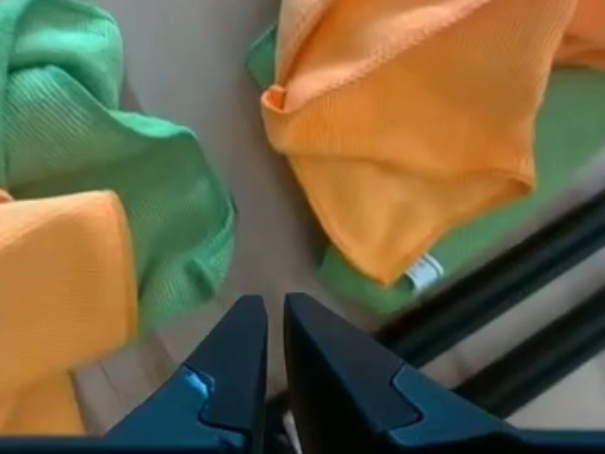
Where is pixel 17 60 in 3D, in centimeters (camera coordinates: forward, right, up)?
(20.0, -10.9, 6.4)

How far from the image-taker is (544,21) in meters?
0.235

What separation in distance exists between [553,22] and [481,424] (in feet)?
0.710

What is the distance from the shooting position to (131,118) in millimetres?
212

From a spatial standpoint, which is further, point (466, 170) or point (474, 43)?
point (466, 170)

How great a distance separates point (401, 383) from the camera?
0.072 metres

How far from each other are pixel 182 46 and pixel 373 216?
0.122 metres

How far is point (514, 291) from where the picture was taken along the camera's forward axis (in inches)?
12.38

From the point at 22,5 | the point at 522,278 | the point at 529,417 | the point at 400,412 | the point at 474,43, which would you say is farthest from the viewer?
the point at 529,417

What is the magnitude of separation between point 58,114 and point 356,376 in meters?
0.170

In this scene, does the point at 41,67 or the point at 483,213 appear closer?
the point at 41,67

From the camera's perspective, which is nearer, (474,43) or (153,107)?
(474,43)

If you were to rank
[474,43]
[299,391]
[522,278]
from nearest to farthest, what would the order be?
1. [299,391]
2. [474,43]
3. [522,278]

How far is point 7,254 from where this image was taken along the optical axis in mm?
160

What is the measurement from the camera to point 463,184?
29.1 centimetres

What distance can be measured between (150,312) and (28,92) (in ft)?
0.353

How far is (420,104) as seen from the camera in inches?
10.03

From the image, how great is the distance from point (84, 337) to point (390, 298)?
15.0 cm

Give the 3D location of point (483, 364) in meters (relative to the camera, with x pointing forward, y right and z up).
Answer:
(0.327, 0.101, -0.078)

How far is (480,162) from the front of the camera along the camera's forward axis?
0.283m

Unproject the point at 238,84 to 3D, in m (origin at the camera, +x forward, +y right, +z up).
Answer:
(0.271, -0.032, 0.070)

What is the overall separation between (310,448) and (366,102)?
0.171 meters

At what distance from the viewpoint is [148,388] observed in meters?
0.266
